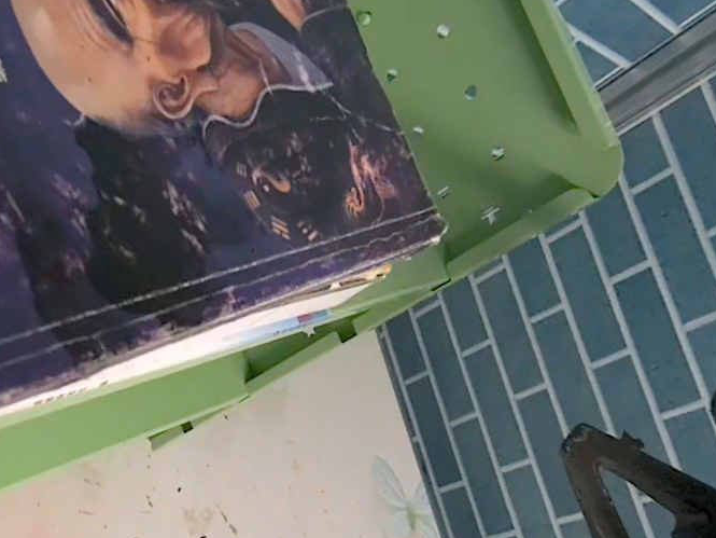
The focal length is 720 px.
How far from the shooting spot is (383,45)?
39.8 cm

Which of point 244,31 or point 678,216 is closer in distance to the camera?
point 244,31

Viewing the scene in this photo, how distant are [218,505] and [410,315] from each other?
39.9cm

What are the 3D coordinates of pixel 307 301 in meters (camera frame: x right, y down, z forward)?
(-0.015, 0.009, 0.200)

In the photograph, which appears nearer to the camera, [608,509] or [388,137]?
[388,137]

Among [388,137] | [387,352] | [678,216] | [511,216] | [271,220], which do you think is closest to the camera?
[271,220]

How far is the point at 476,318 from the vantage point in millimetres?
839

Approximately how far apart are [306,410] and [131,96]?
1.772 ft

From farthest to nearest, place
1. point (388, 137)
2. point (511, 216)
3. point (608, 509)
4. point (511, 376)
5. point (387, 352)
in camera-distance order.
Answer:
point (387, 352), point (511, 376), point (511, 216), point (608, 509), point (388, 137)

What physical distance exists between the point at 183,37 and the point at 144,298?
0.065 m

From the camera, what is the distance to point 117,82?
158mm

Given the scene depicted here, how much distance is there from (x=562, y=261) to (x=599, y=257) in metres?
0.035

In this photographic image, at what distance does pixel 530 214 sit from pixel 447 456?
0.541 metres

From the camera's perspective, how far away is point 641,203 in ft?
2.450

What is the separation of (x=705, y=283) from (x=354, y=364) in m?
0.313

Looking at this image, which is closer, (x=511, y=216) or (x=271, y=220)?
(x=271, y=220)

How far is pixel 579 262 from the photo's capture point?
2.545 ft

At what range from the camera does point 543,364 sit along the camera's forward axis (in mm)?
789

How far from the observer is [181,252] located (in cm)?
15.7

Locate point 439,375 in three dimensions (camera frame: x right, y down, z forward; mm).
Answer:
(88, 121, 863)

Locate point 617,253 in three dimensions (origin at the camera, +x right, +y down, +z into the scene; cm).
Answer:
(23.4, -0.4, 75.6)

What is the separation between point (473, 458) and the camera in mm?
830

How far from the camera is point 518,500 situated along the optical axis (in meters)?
0.793
